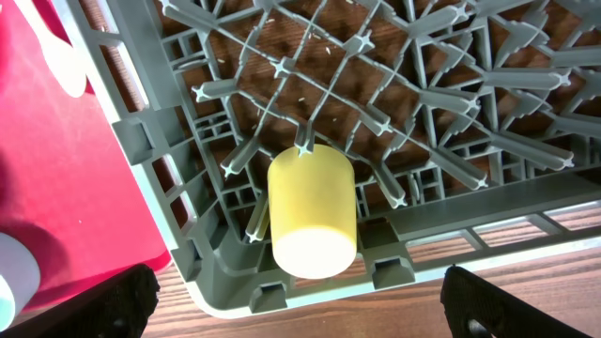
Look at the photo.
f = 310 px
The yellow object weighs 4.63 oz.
Find the distance between the spot at (209, 266) and the camera. No need to be exact. Spell it out.
Answer: Twenty-five centimetres
Who is nearer to the camera, the spot at (259, 216) or the cup at (310, 207)?
Answer: The cup at (310, 207)
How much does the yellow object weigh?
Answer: The yellow object weighs 4.63 oz.
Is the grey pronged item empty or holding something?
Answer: holding something
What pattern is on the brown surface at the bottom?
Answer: wood grain
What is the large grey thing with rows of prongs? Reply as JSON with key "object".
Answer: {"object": "dish rack"}
Is distance camera to the spot at (420, 193) smaller than 60 centimetres?
Answer: Yes
